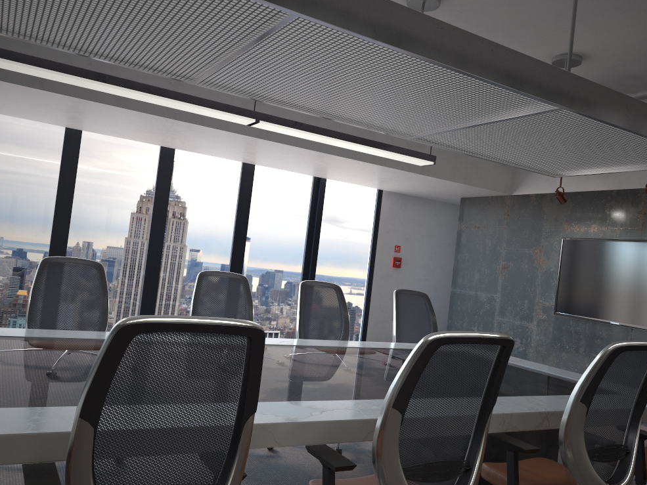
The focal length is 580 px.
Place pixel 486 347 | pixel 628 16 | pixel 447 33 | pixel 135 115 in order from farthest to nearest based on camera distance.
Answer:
pixel 135 115 > pixel 628 16 > pixel 447 33 > pixel 486 347

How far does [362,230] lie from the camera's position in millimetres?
9118

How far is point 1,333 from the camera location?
312cm

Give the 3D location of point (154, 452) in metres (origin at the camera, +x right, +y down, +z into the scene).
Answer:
(-0.45, 0.57, 1.57)

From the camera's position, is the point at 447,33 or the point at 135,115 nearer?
the point at 447,33

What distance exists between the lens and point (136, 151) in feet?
24.3

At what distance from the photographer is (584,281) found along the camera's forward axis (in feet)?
22.3

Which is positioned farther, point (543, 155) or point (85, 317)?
point (543, 155)

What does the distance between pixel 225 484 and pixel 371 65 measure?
6.70 feet

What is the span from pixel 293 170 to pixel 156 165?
6.03 ft

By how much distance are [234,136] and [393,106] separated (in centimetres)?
302

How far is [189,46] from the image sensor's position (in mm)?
2888

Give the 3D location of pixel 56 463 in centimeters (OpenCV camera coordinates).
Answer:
(-154, 127, 335)

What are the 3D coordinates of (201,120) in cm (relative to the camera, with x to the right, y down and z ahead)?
(-122, -122, 583)

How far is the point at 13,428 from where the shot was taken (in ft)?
5.49

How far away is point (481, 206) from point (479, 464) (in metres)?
6.82

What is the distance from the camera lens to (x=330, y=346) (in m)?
4.05

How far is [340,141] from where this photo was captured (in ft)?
17.7

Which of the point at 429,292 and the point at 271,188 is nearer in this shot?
the point at 271,188

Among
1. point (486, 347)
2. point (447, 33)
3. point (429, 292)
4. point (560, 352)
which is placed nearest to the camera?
point (486, 347)

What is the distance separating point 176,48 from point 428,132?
1864mm

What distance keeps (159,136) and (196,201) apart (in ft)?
4.30

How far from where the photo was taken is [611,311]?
255 inches
